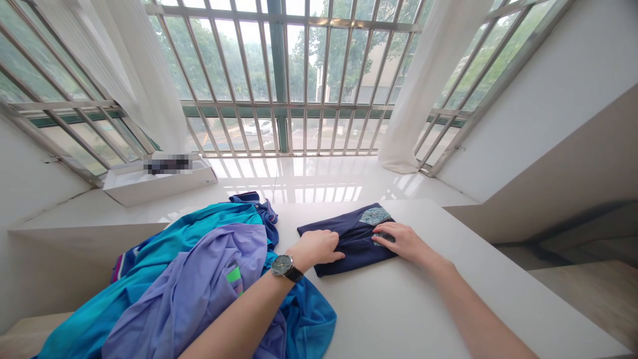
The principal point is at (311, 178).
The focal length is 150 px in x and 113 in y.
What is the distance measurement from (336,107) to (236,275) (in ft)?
3.49

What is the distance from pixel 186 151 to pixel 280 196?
874mm

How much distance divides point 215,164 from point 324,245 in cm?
118.8

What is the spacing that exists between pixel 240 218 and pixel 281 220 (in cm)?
167.6

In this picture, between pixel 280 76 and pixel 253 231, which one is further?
pixel 280 76

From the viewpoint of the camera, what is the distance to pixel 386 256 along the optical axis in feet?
1.22

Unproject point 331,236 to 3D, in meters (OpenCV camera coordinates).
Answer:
(0.045, 0.169, 0.340)

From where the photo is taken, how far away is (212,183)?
0.80 meters

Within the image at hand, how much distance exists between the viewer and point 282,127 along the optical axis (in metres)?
1.05

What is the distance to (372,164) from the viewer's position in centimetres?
122.2

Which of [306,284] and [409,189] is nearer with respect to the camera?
[306,284]

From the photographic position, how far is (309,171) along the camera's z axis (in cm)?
129.3

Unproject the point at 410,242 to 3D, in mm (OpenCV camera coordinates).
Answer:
(227, 192, 350)

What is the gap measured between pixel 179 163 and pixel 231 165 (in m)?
0.41

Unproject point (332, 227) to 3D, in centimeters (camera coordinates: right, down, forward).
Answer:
(6.3, 18.6, 44.9)

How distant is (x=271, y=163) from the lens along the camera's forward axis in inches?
47.15

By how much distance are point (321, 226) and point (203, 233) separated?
0.30 m

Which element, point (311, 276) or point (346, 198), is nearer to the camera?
point (311, 276)

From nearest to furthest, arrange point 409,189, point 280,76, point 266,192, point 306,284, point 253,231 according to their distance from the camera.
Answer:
point 306,284, point 253,231, point 280,76, point 409,189, point 266,192

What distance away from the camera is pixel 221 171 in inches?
49.25

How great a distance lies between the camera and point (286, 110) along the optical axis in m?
0.94

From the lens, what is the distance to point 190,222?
1.273 feet

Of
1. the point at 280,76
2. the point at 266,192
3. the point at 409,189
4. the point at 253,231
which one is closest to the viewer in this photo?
the point at 253,231
